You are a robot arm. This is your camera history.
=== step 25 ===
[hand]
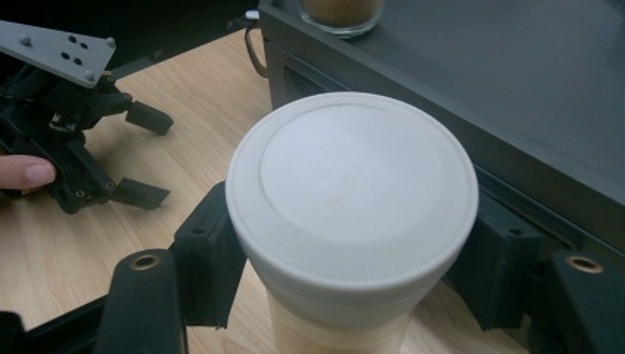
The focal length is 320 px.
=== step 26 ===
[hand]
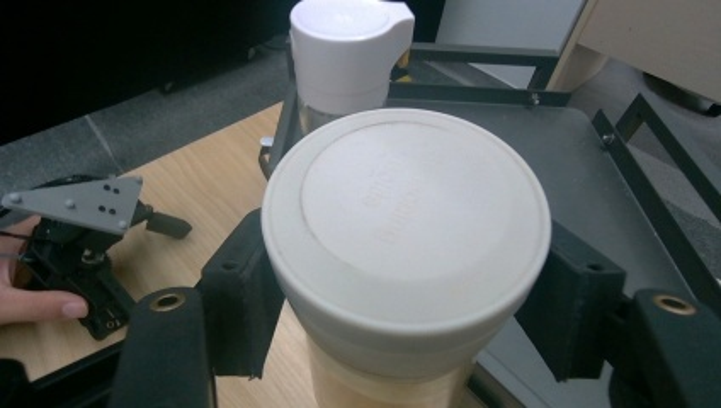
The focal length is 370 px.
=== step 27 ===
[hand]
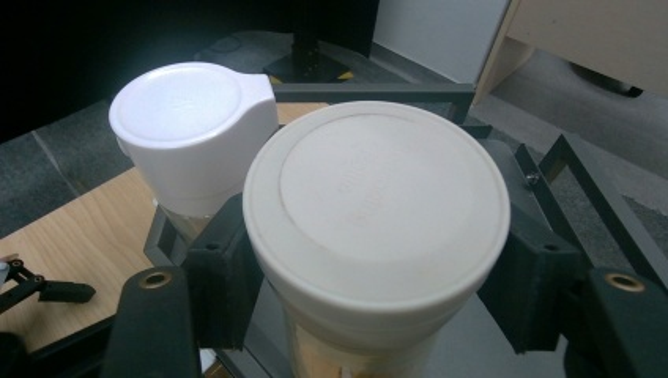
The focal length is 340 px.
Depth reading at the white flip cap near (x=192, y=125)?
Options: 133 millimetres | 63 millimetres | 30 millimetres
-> 133 millimetres
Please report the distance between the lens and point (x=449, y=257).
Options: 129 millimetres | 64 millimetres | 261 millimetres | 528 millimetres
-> 64 millimetres
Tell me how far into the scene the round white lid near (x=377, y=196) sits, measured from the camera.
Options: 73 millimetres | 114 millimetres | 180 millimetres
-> 73 millimetres
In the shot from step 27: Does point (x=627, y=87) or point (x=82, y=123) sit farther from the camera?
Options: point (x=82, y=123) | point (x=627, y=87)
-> point (x=627, y=87)
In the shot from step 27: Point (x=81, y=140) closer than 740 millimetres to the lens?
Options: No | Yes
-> No
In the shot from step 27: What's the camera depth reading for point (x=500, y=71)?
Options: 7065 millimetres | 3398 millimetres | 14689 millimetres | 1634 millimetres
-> 1634 millimetres
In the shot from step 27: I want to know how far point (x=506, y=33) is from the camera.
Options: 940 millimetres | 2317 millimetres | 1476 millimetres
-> 1476 millimetres
